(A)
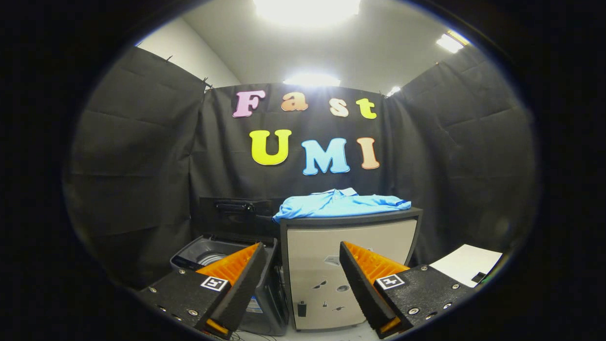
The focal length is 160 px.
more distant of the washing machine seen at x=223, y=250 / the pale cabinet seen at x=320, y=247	The washing machine
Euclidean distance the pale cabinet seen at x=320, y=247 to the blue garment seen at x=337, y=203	15.4 cm
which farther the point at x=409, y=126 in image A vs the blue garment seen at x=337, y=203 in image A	The point at x=409, y=126 in image A
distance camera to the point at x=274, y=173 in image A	116.7 cm
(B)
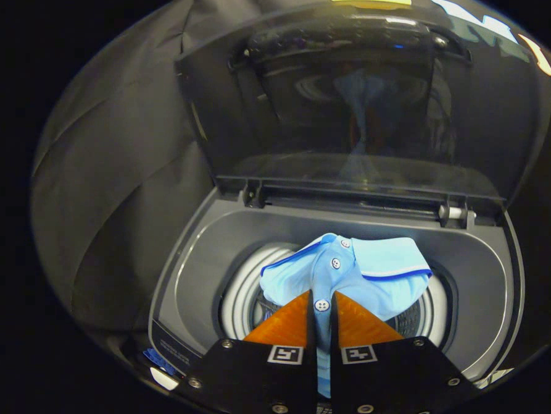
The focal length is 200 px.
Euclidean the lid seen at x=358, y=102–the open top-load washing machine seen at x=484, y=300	24.3 cm
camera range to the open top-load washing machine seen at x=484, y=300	8.9 cm
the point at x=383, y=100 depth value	12.1 cm
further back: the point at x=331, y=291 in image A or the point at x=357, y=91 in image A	The point at x=357, y=91 in image A
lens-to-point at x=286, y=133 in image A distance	122.7 cm
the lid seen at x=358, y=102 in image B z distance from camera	13.2 cm
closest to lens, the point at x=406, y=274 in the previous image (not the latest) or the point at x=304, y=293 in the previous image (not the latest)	The point at x=406, y=274 in the previous image (not the latest)
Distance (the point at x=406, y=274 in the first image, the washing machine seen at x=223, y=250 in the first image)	72.1 cm
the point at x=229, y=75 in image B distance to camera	15.1 cm
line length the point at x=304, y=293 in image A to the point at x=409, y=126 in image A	134.9 cm
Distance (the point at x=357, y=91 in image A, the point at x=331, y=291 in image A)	174.8 cm
